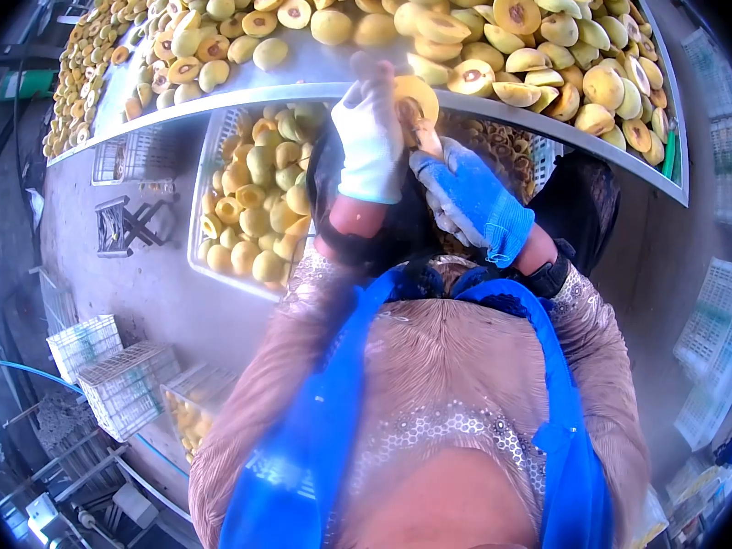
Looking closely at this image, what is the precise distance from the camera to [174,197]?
0.93m

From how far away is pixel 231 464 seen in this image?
0.14 m

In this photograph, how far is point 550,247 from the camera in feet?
0.73

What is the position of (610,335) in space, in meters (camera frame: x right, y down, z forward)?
(0.273, 0.066, 0.219)

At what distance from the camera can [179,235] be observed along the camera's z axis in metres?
0.97

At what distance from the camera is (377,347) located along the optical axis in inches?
8.89

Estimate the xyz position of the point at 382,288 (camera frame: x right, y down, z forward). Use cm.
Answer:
(1.4, 1.2, 23.6)

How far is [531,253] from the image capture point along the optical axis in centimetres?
22.6

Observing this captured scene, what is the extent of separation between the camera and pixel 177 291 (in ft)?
3.52

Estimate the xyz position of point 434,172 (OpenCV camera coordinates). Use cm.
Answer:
(6.0, -8.9, 23.0)

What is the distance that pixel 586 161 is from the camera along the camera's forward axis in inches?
12.54

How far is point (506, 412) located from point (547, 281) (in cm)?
13.3

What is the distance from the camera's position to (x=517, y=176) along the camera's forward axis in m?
0.53
